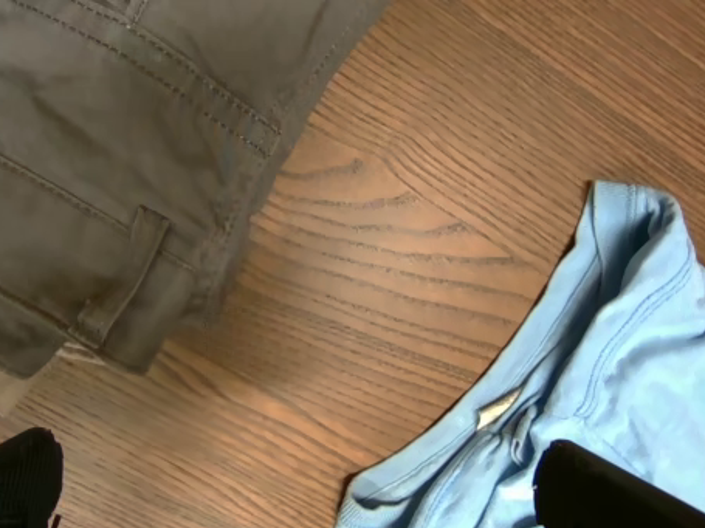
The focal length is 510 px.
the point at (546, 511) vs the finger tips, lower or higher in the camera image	lower
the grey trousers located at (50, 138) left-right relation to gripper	left
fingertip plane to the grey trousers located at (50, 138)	3.4 inches
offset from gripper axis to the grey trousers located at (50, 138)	left 3.0 inches and up 1.7 inches
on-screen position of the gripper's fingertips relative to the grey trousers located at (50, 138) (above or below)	below
